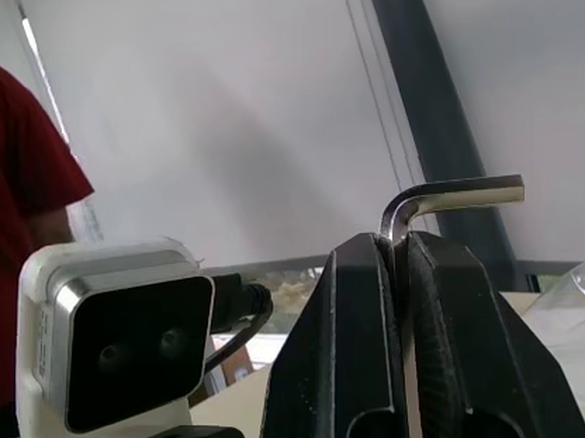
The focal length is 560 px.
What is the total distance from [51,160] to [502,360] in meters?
1.032

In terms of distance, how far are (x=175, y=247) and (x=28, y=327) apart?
43 millimetres

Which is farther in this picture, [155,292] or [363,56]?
[363,56]

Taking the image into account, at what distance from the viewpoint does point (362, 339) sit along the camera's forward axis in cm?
6.5

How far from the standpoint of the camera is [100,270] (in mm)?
149

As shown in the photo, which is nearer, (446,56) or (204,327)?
(204,327)

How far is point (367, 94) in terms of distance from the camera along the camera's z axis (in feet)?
2.874

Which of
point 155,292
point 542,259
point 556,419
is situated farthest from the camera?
point 542,259

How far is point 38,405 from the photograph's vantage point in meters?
0.152

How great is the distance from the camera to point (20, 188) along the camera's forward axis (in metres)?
0.990

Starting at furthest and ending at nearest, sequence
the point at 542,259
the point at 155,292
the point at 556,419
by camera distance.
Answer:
the point at 542,259 → the point at 155,292 → the point at 556,419

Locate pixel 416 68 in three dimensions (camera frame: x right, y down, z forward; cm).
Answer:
(18.0, -21.8, 78.9)

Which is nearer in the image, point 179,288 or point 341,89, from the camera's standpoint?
point 179,288

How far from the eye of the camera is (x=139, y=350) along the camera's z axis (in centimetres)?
15.3

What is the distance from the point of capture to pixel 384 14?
31.43 inches

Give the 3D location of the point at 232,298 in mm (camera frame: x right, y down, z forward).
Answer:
(-20, 27, 189)

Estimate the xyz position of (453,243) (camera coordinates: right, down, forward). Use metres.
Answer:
(0.026, 0.004, 0.086)

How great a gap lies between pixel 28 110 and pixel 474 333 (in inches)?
41.78

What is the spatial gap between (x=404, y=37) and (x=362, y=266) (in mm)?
772

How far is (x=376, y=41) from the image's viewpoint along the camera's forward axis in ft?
2.722

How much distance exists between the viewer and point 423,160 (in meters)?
0.825

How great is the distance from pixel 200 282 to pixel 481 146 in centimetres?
70.5

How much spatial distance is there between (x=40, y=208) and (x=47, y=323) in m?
0.927
